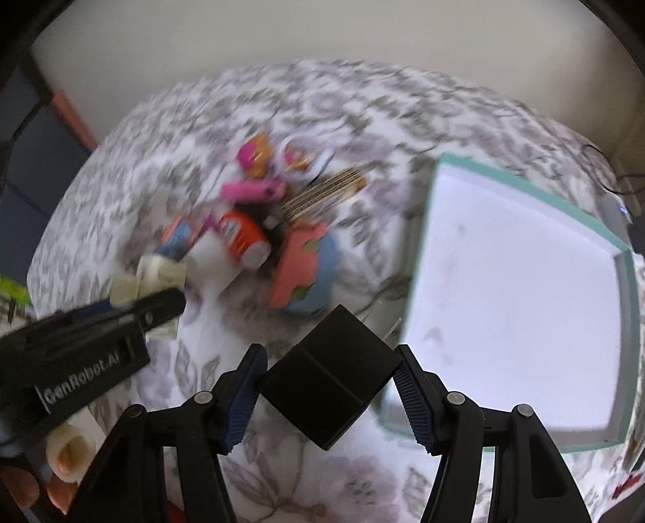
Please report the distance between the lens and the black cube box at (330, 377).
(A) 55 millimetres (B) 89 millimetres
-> (B)
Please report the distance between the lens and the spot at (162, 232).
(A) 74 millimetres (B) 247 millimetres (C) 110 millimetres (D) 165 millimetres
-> (B)
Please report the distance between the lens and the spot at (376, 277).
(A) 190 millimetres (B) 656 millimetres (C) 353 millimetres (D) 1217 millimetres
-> (A)
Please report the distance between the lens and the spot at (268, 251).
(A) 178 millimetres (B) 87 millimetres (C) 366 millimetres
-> (A)
